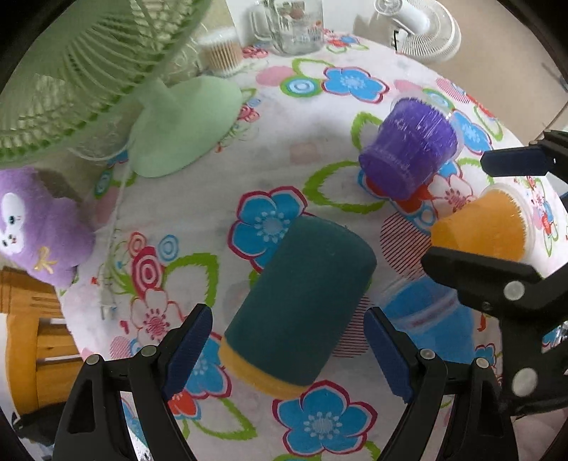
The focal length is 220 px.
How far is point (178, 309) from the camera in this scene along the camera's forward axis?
0.181 m

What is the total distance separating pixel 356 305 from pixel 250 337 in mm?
70

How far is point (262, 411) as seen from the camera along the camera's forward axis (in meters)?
0.151

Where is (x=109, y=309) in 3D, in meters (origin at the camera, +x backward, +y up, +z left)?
(-0.191, -0.076, 0.213)

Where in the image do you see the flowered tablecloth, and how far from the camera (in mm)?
(312, 117), 208 mm

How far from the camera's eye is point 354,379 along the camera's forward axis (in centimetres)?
14.9

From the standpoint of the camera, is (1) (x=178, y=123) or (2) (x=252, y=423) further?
(1) (x=178, y=123)

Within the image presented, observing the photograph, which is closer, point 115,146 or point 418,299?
point 418,299

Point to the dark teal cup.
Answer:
(301, 301)

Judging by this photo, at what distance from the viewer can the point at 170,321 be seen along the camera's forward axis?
0.587 feet

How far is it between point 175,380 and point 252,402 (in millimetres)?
123

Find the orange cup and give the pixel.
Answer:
(482, 231)

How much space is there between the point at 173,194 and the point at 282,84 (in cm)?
19.7

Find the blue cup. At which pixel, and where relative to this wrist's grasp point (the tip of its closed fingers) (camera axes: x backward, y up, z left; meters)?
(429, 319), offset (-0.019, -0.027, -0.123)

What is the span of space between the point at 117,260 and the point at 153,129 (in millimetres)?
167

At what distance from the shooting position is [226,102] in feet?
0.703

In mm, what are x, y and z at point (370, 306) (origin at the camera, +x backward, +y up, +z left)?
(-161, -48, -68)

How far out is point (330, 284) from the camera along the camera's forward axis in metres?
0.122

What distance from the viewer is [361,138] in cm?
19.5

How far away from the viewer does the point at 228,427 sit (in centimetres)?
15.0

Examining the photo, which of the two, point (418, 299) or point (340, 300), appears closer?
point (340, 300)
